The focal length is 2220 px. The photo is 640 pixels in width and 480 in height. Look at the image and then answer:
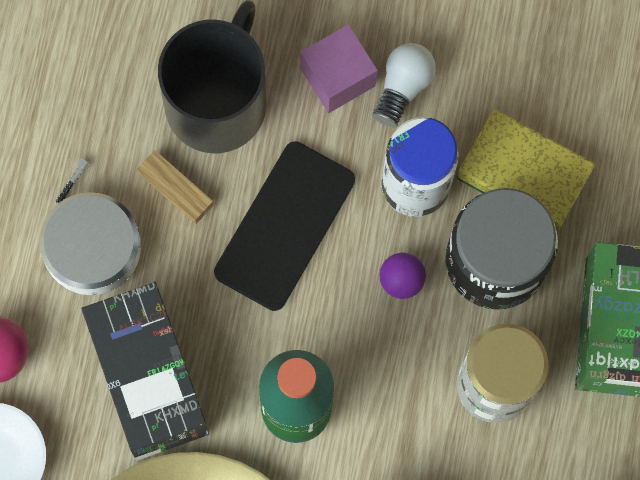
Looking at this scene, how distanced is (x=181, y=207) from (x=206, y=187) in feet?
0.113

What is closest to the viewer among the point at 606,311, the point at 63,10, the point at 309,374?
the point at 309,374

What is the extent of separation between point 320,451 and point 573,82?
39.8cm

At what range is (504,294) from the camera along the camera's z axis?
1856 millimetres

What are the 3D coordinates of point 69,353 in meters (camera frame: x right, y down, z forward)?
(-0.216, 0.098, 1.916)

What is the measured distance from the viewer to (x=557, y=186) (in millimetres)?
1924

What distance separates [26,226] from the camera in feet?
6.364

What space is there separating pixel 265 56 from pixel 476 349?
1.162ft

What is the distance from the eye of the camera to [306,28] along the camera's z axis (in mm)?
1982

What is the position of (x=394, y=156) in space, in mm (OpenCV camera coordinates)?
(61, -69, 1828)

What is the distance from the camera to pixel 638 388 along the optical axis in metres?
1.871

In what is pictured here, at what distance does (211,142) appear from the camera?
75.56 inches

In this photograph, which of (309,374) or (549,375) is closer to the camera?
(309,374)

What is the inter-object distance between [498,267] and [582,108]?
0.693 feet

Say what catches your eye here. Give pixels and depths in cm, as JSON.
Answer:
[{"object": "mug", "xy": [214, 83], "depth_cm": 196.5}, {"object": "bulb", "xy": [403, 81], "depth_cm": 193.3}]

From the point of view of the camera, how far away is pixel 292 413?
5.818ft

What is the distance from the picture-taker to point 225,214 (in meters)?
1.944
